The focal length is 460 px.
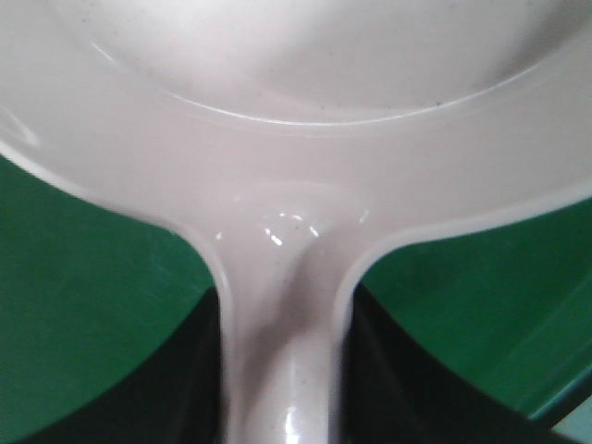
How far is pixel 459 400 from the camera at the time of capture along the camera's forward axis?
6.5cm

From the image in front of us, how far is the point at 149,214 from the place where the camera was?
117 millimetres

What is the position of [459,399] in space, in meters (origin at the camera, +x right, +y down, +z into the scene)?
(0.026, 0.028, 0.065)

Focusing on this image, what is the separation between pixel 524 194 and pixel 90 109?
0.121 m

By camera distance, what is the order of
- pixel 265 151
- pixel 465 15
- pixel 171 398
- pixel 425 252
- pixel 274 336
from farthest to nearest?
pixel 425 252 → pixel 265 151 → pixel 465 15 → pixel 274 336 → pixel 171 398

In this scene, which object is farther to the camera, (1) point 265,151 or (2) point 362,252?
(1) point 265,151

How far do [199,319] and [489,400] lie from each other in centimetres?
5.5

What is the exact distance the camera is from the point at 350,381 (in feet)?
0.245

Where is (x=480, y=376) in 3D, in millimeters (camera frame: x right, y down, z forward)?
(90, 79, 207)

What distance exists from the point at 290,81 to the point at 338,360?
0.096 metres

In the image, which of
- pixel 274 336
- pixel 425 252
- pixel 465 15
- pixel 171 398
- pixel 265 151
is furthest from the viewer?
pixel 425 252

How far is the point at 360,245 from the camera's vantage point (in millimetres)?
104

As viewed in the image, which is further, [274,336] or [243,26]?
[243,26]

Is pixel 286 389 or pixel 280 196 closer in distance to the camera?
pixel 286 389

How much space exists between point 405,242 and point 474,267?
9.6cm

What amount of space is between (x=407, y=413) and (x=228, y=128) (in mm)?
103

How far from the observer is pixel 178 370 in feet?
0.252

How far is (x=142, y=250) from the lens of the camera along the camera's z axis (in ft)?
0.688

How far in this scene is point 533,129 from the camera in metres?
0.111

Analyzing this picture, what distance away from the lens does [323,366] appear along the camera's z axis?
79 millimetres

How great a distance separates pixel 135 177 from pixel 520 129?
3.86 inches

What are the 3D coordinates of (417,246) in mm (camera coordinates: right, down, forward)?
(56, 18, 185)

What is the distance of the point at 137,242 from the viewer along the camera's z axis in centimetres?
20.8
